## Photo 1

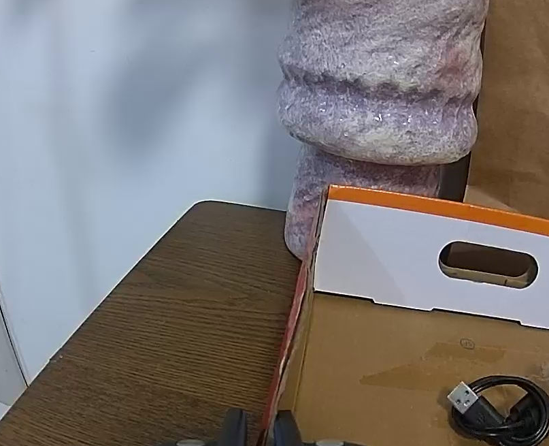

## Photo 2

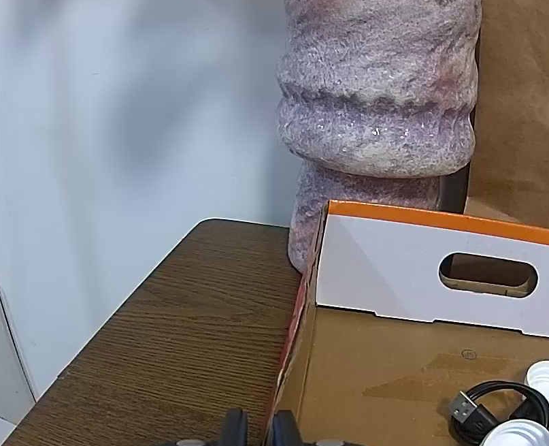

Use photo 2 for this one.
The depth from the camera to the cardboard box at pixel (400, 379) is 273 mm.
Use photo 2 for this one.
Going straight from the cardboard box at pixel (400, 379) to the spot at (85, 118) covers 406 mm.
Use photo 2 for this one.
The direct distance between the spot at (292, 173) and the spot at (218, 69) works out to 117 mm.
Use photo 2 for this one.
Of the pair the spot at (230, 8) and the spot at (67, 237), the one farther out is the spot at (67, 237).
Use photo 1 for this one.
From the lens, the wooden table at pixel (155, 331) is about 297 mm away.
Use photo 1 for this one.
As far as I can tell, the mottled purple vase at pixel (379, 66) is 267 mm from the camera.
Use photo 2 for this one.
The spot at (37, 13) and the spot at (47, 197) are 217 mm apart.
